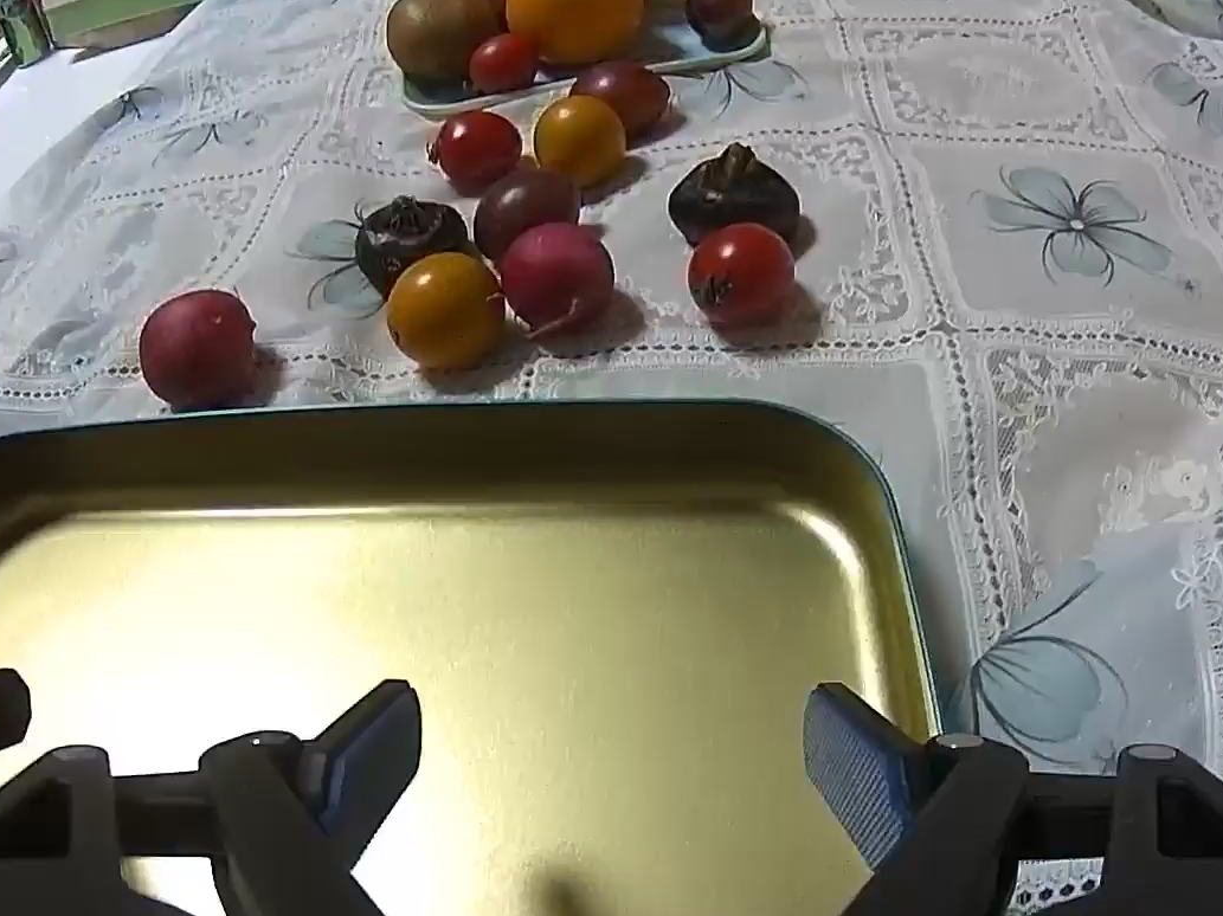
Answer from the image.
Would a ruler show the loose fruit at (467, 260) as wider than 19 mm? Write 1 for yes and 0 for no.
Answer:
1
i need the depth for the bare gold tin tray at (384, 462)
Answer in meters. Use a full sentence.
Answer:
The camera sees the bare gold tin tray at (384, 462) at a depth of 0.252 m.
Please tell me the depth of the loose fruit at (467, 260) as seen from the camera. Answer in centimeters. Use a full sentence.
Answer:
Measured from the camera, the loose fruit at (467, 260) is 27.7 cm away.
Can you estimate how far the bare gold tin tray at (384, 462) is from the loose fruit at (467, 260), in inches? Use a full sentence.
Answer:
The 3D distance between the loose fruit at (467, 260) and the bare gold tin tray at (384, 462) comes to 2.9 in.
